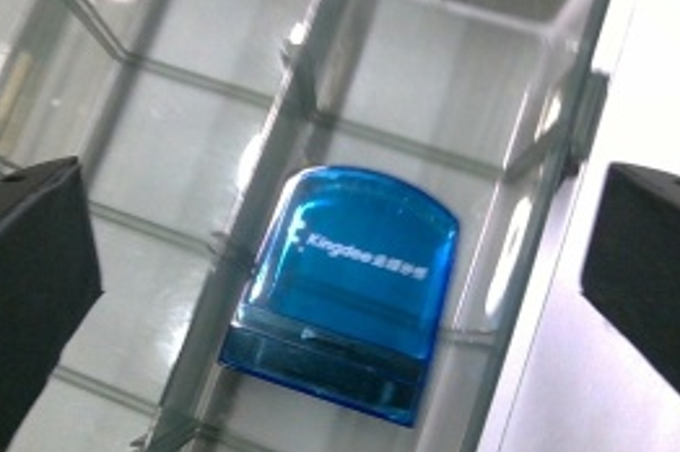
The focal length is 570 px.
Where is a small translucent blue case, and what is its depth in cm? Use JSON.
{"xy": [346, 287], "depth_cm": 14.2}
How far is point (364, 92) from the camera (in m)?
0.172
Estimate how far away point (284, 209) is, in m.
0.148
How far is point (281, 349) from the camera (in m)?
0.142
